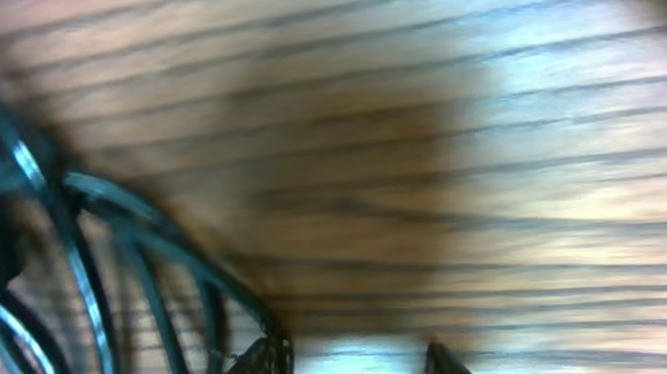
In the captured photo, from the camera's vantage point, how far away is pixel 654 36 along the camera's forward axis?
0.08 metres

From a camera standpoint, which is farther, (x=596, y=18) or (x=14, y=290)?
(x=14, y=290)

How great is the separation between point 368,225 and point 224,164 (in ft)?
0.11

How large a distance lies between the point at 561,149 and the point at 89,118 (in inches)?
3.91

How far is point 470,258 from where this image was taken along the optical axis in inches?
3.67

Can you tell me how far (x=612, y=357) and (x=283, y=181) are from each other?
0.279ft

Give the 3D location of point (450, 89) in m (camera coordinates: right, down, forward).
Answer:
(0.024, -0.020, 0.087)

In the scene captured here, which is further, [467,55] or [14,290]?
[14,290]

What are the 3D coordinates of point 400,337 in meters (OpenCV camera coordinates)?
(0.016, 0.035, 0.098)

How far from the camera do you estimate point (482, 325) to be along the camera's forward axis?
0.10 meters

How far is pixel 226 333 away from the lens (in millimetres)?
102

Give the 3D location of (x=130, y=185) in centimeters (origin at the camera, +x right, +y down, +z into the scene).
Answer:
(-4.4, 0.0, 9.8)

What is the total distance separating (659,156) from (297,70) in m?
0.08

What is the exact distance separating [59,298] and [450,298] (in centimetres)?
9.1

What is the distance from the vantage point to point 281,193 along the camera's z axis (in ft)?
0.31

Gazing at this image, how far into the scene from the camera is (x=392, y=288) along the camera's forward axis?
9.6 centimetres

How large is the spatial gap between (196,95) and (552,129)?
73 mm

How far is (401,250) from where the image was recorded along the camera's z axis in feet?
0.31

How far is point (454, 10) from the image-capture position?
0.08 metres

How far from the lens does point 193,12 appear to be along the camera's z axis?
3.53 inches
